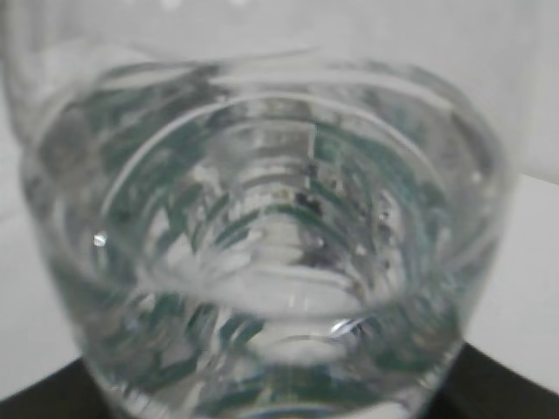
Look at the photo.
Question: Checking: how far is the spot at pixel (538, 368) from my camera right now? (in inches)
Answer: 13.1 inches

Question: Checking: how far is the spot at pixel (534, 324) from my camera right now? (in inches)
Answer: 14.4 inches

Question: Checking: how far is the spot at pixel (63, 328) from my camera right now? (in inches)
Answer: 13.9 inches

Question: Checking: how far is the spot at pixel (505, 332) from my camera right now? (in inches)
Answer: 14.2 inches

